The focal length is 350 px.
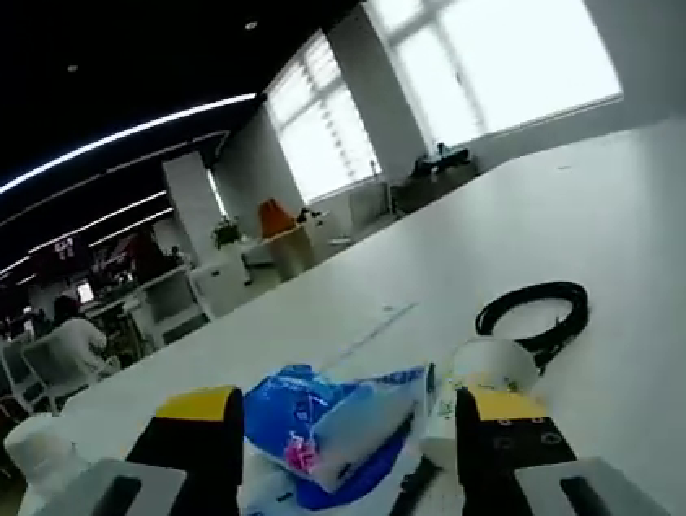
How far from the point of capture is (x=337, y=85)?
12.829 ft

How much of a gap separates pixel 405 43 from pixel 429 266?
3134 millimetres

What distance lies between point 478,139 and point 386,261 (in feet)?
7.811

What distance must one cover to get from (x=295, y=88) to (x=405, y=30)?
2204 mm

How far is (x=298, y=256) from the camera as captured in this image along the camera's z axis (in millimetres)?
3791

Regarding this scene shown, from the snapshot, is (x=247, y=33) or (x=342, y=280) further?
(x=247, y=33)

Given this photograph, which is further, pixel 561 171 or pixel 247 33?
pixel 247 33

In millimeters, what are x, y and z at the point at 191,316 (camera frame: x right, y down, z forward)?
(-1219, 485, 2549)

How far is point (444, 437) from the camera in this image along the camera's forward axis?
185 millimetres

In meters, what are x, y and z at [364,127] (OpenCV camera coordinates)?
(0.249, -1.519, 3.821)

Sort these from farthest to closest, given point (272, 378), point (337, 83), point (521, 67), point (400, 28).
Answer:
point (337, 83), point (400, 28), point (521, 67), point (272, 378)

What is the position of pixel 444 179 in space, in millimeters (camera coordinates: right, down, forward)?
(840, -639, 2707)

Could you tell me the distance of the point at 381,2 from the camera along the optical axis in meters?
2.881

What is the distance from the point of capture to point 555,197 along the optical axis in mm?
738

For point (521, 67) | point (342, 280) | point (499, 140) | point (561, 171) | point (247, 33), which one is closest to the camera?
point (342, 280)

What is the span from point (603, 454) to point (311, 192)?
206.97 inches

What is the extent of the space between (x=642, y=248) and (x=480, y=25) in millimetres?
2722

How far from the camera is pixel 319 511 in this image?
19.7cm

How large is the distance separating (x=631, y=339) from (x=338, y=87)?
14.015 feet

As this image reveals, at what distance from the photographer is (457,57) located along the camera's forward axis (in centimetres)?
252.4

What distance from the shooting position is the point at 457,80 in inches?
104.25

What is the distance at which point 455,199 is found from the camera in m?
1.311

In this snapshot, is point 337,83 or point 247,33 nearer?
point 247,33
